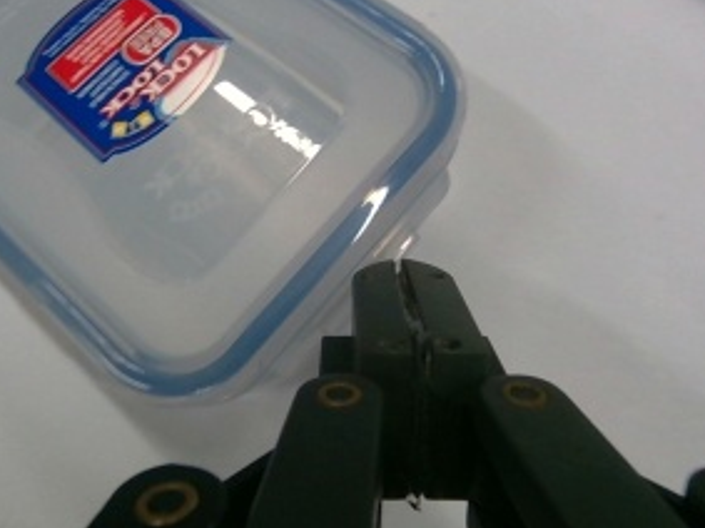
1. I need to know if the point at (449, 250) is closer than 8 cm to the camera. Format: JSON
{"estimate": false}
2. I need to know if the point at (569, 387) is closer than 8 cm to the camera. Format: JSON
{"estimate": false}
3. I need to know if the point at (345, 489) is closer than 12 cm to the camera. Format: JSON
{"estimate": true}
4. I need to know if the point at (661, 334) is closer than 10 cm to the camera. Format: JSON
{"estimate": false}
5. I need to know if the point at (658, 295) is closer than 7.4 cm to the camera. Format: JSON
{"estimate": false}
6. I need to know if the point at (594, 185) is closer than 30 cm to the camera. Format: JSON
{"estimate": true}
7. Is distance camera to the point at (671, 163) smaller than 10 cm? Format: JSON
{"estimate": false}
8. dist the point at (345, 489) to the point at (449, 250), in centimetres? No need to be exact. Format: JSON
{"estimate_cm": 11}
